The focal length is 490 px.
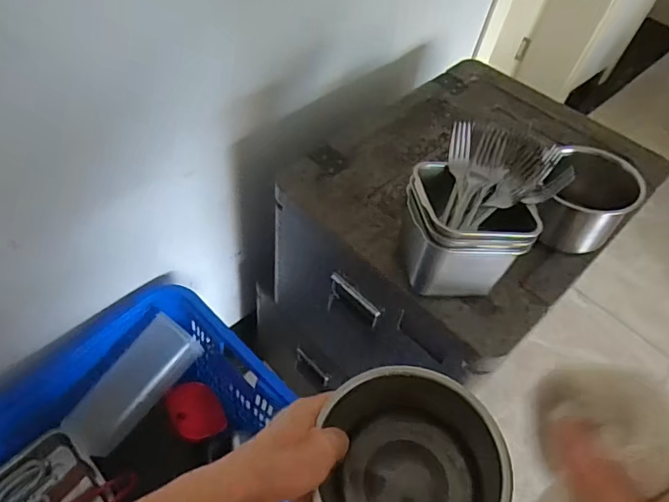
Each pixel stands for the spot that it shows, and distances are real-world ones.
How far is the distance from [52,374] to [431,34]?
104.1 cm

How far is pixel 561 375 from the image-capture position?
30.5 centimetres

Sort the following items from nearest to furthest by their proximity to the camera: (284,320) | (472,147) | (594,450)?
1. (594,450)
2. (472,147)
3. (284,320)

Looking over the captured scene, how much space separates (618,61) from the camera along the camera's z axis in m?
2.260

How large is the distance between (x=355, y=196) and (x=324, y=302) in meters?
0.210

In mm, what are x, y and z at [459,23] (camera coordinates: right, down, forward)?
(287, -527, 1169)

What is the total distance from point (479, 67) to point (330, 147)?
16.12 inches

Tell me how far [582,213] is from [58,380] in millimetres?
911

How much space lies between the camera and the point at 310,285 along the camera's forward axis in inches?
34.98

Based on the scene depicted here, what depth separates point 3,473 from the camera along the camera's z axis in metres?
0.806

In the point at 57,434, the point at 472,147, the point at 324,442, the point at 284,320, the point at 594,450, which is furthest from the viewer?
the point at 284,320

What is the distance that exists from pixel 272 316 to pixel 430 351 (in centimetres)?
52.3

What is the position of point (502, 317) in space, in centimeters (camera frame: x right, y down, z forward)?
(22.2, 8.9, 67.4)

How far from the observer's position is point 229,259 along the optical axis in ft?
3.773

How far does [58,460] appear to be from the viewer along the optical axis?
840 mm

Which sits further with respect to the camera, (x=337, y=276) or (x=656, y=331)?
(x=656, y=331)

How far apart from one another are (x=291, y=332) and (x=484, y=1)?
899 mm

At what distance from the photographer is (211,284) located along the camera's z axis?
1.130 m

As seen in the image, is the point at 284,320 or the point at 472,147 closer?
the point at 472,147

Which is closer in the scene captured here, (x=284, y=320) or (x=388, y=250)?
(x=388, y=250)

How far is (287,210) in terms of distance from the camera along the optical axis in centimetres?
79.5

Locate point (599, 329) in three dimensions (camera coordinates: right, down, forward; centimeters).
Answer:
(76.7, 23.0, 149.7)

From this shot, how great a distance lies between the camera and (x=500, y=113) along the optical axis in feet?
3.084
